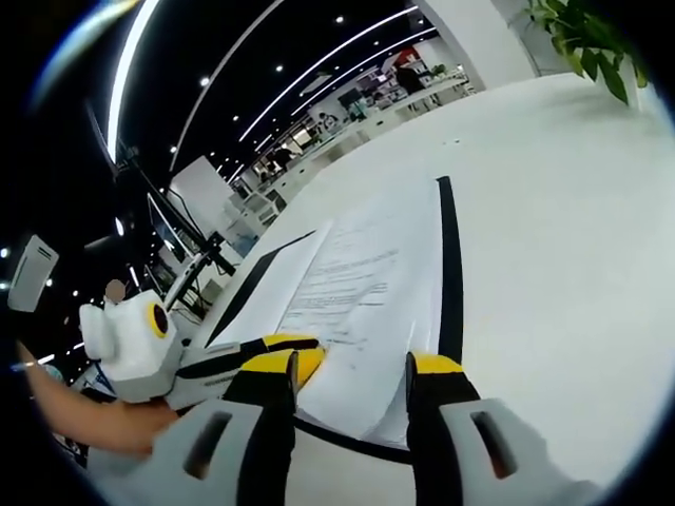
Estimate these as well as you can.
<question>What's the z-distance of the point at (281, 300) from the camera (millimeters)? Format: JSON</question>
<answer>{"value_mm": 298}</answer>
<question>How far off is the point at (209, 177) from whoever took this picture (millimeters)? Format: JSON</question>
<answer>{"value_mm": 3919}</answer>
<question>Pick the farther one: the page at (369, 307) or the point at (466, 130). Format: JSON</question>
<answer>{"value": "point at (466, 130)"}</answer>
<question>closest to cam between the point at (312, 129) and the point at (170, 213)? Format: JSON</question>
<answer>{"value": "point at (170, 213)"}</answer>
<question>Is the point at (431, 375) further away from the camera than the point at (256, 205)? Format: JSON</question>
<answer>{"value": false}</answer>
